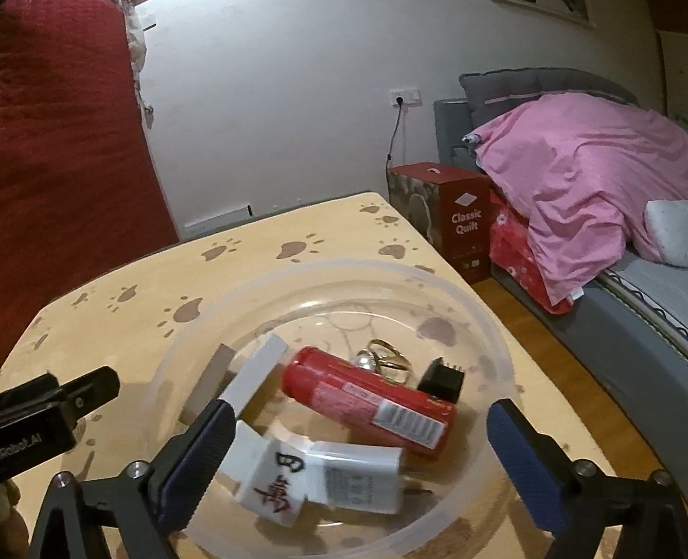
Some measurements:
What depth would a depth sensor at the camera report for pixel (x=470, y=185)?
122.4 cm

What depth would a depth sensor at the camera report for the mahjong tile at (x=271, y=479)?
12.6 cm

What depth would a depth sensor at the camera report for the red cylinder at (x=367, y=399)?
14.4 cm

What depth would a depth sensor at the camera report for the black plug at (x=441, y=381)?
15.1 cm

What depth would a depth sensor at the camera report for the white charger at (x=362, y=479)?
11.7 cm

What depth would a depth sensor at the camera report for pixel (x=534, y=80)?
129.6 cm

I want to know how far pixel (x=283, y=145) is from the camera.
154.0 cm

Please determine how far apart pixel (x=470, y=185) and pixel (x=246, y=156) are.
110.8 cm

